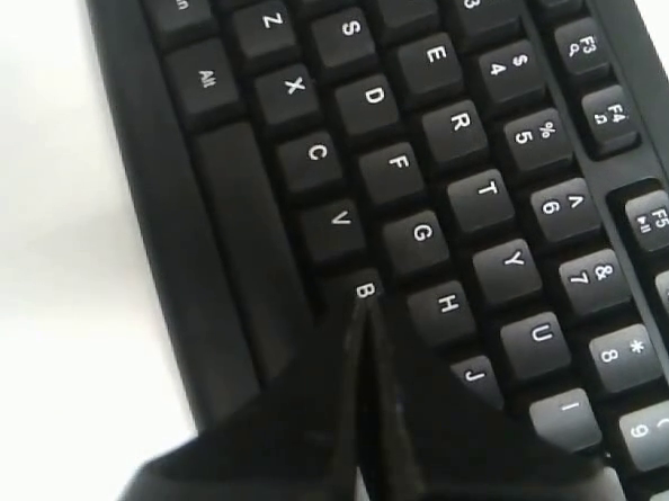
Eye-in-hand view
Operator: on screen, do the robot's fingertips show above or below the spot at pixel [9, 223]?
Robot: below
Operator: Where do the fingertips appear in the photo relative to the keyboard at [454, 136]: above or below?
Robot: below
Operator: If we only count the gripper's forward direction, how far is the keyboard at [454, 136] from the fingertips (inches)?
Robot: 1.5 in
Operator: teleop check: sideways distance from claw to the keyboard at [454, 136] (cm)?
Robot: right 2.3 cm
